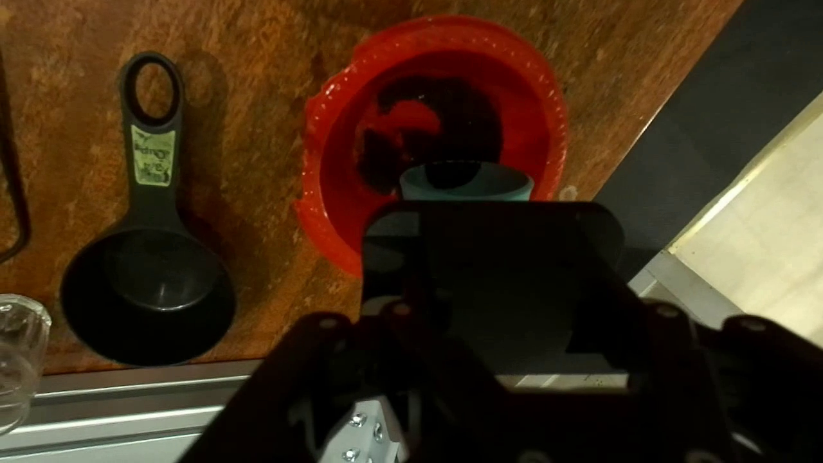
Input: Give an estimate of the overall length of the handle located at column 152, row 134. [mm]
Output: Approx. 79 mm.
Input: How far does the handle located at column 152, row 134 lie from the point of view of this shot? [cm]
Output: Approx. 20.2 cm.
